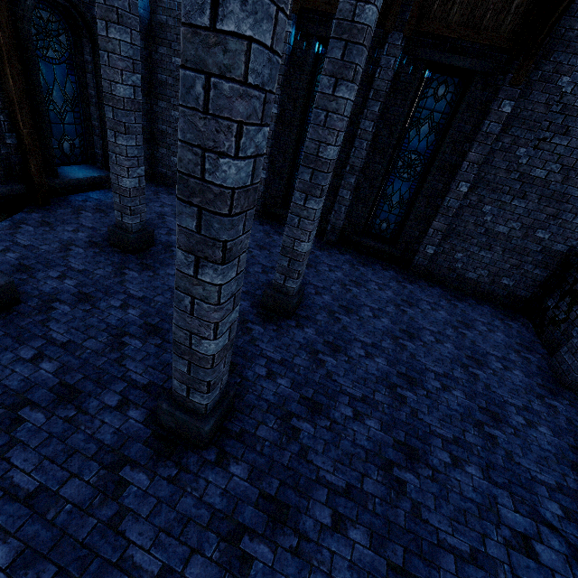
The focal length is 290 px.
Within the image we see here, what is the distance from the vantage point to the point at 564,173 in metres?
7.25

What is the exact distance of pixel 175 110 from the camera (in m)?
9.99

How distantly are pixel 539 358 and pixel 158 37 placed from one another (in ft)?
46.7

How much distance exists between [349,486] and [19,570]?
3240mm

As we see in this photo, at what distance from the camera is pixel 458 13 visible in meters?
6.64

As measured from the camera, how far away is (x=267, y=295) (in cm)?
598

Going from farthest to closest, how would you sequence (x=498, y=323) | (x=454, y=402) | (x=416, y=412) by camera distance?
(x=498, y=323)
(x=454, y=402)
(x=416, y=412)

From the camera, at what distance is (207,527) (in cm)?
295

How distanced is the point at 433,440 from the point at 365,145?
7.62 meters

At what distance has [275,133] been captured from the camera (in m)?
9.30

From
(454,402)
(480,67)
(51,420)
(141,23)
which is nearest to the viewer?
(51,420)

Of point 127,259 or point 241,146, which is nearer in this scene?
point 241,146

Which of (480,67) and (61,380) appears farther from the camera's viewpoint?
(480,67)

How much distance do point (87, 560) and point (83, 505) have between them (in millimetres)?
473

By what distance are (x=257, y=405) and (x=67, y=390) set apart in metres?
2.52

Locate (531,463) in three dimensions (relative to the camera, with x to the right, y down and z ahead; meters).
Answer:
(3.76, 2.71, 4.48)

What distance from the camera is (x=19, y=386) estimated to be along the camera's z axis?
146 inches

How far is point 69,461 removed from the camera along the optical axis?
124 inches

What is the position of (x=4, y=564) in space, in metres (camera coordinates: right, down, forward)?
(-2.41, 2.33, 2.45)

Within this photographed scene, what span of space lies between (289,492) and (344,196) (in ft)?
26.7

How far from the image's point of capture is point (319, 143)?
14.7 ft

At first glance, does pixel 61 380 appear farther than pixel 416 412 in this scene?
No

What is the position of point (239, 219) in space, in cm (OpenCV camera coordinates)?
(-38, -54, 224)
